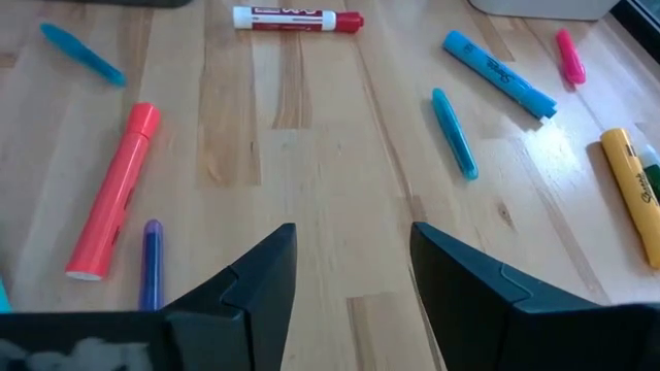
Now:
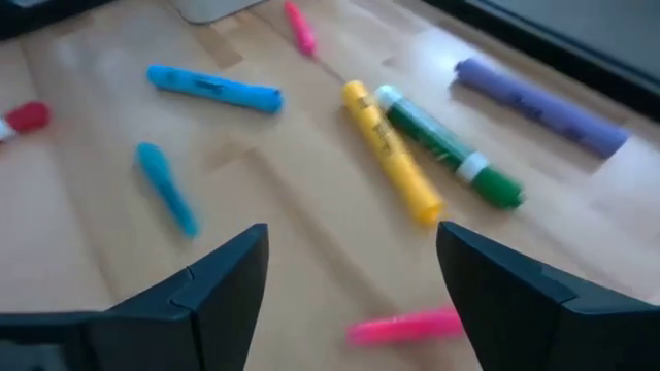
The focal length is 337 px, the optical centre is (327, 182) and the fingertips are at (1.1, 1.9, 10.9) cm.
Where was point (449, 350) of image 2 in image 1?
out of view
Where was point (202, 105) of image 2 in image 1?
[479, 82]
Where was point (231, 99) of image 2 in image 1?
[509, 90]
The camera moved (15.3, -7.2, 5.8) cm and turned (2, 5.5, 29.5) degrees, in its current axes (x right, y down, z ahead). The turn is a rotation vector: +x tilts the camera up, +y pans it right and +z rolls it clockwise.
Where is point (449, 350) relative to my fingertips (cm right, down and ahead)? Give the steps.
In image 1: out of view, so can't triangulate
Estimated depth ≈ 16.5 cm
Right of the camera = (x − centre x) × depth ÷ focal length = (449 − 327) × 16.5 ÷ 337 = 6.0 cm
Down from the camera = (y − centre y) × depth ÷ focal length = (350 − 182) × 16.5 ÷ 337 = 8.2 cm
Offset = (right, down, depth) − fingertips = (6.0, 8.2, 16.5) − (1.1, 1.9, 10.9) = (4.9, 6.3, 5.6) cm
Between the fingers? no
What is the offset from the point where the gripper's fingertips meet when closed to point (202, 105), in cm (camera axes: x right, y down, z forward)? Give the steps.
In image 1: (479, 82)
Lens distortion: small
With the camera's turn undone = (479, 82) rotated by (-2, -5.5, -29.5) degrees = (379, 46)
Parallax in x = 379 − 202 = 177 px
Pixels from centre = 379 − 327 = 52 px
Depth = (focal length × move right − pixels from centre × move ahead) ÷ parallax = (337 × 15.3 − 52 × 5.8) ÷ 177 = (5156.1 − 301.6) ÷ 177 = 4854.5 ÷ 177 = 27.4 cm
Right of the camera = (x − centre x) × depth ÷ focal length = (202 − 327) × 27.4 ÷ 337 = -10.2 cm
Down from the camera = (y − centre y) × depth ÷ focal length = (105 − 182) × 27.4 ÷ 337 = -6.3 cm
Offset = (right, down, depth) − fingertips = (-10.2, -6.3, 27.4) − (1.1, 1.9, 10.9) = (-11.3, -8.2, 16.5) cm
Between the fingers? no
